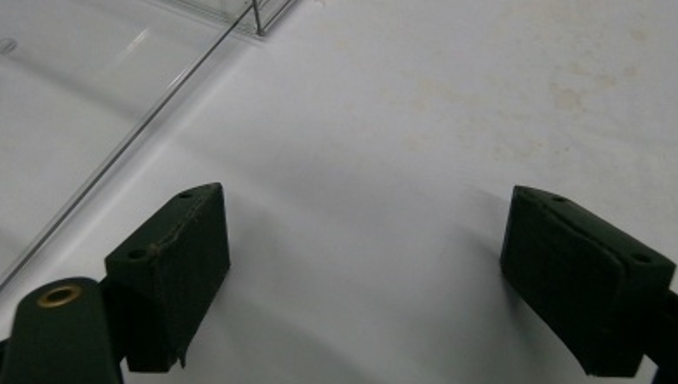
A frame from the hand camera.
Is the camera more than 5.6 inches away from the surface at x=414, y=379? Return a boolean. false
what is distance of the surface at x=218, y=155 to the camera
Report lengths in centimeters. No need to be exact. 12 centimeters
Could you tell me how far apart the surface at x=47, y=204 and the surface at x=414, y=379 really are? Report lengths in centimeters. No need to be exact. 11 centimeters
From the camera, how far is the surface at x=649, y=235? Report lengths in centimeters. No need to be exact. 11 centimeters
